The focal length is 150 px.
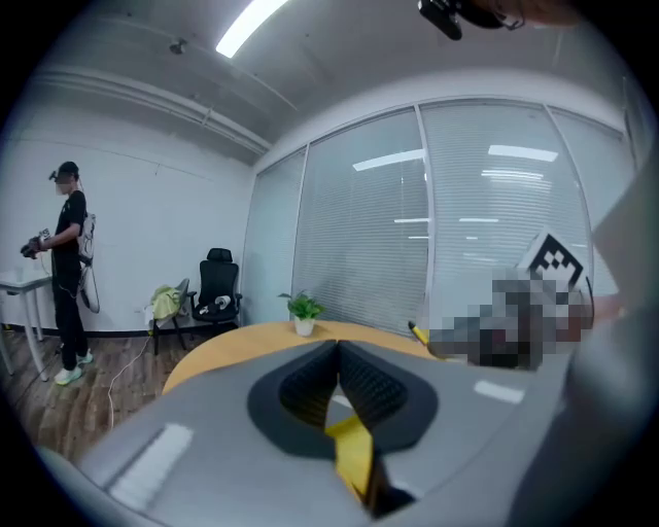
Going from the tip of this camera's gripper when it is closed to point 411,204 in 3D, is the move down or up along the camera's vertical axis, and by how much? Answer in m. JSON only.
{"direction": "up", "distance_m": 0.411}

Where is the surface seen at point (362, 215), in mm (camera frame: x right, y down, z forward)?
(205, -327, 1043)

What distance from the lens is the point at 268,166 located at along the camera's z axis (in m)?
1.858

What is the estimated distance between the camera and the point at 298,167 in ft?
4.909

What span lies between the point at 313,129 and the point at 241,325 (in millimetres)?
2692

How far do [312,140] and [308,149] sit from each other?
0.364 feet

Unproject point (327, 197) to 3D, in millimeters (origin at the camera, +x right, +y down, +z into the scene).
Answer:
(-45, -544, 1229)

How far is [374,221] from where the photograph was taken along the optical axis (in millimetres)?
993

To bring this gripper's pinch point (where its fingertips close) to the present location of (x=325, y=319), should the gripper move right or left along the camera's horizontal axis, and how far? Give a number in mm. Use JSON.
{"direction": "left", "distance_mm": 66}

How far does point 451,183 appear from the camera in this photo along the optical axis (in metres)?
0.732

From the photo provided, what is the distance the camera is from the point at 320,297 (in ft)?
3.926

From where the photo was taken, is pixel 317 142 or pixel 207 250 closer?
pixel 317 142

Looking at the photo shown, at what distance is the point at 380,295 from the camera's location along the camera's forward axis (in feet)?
3.072

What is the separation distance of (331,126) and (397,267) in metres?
1.518

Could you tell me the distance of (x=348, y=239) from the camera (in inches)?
43.06

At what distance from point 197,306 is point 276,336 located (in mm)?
1633

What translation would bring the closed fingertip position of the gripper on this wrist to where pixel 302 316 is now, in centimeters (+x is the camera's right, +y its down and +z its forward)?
(-15.5, 20.2, 59.2)

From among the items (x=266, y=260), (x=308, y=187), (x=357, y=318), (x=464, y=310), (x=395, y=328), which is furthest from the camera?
(x=266, y=260)

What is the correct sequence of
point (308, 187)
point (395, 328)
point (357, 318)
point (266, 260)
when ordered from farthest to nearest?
1. point (266, 260)
2. point (308, 187)
3. point (357, 318)
4. point (395, 328)

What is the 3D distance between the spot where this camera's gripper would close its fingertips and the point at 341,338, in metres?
0.714

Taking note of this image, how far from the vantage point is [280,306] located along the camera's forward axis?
1460 mm

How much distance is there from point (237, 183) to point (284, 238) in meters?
1.498

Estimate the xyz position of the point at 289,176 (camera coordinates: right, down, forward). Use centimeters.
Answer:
(-48.3, -95.7, 156.0)

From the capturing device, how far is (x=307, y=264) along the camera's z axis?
4.255ft

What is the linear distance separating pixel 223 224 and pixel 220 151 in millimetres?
1158

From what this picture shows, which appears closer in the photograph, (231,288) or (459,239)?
(459,239)

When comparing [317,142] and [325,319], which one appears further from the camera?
[317,142]
